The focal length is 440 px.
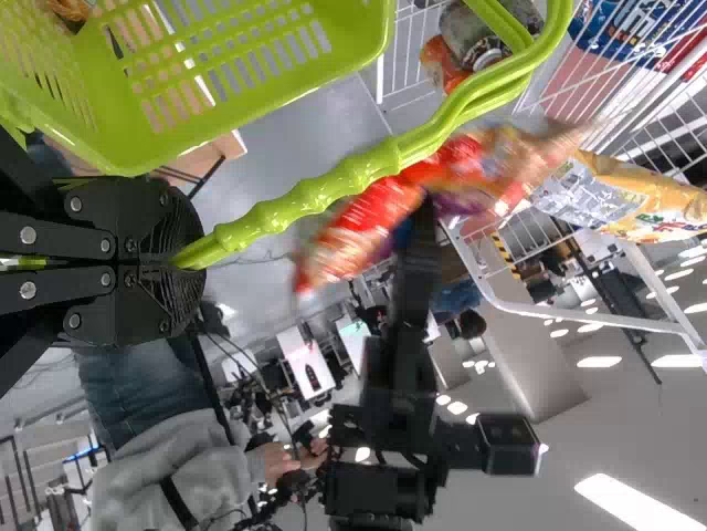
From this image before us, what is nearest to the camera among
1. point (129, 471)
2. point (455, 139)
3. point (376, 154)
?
point (376, 154)

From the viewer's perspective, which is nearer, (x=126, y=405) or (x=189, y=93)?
(x=189, y=93)

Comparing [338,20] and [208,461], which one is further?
[208,461]

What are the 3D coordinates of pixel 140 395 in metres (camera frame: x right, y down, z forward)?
(-0.531, 0.337, 1.081)

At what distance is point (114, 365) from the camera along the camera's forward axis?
3.475 feet

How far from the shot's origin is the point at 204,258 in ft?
0.612

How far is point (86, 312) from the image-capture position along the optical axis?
13.3cm

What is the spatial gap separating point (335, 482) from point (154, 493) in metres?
0.862

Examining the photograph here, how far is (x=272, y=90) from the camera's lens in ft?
1.036

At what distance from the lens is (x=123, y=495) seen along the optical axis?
995 mm

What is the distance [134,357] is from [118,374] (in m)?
0.051

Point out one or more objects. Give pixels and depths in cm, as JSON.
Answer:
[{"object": "basket handle", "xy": [297, 199], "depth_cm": 17.5}]

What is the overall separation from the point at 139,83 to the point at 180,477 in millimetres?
1010

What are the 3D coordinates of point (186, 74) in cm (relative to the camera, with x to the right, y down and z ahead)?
(-12.3, -13.8, 31.9)

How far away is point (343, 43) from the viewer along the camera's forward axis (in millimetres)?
311

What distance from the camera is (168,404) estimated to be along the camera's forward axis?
1112 millimetres

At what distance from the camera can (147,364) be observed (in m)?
1.096

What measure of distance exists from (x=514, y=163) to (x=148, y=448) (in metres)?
1.131
